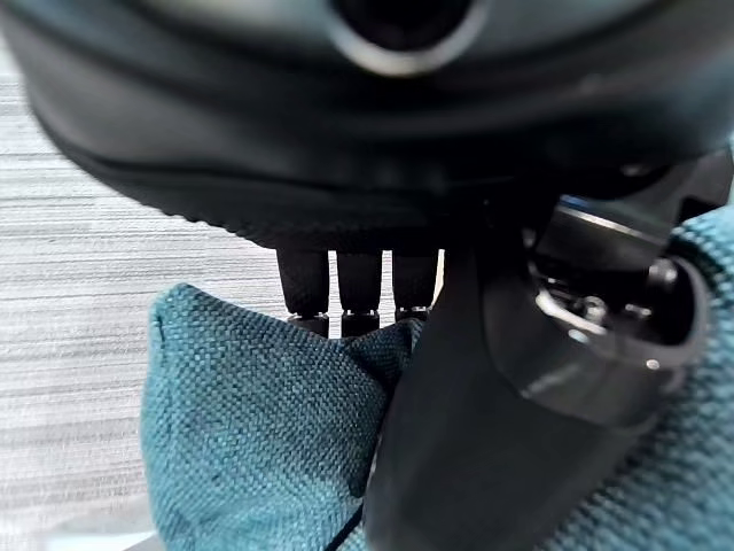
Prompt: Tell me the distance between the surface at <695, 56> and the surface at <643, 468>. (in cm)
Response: Approx. 6.3 cm

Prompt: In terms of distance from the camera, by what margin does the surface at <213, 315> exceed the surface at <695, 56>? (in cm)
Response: Approx. 3.5 cm

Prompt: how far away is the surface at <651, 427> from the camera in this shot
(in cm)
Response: Approx. 5.8 cm

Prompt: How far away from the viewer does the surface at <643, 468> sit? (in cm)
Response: Approx. 5.9 cm

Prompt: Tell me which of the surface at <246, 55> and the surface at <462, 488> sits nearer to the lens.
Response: The surface at <246, 55>

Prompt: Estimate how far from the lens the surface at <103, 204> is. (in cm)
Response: Approx. 60.1 cm

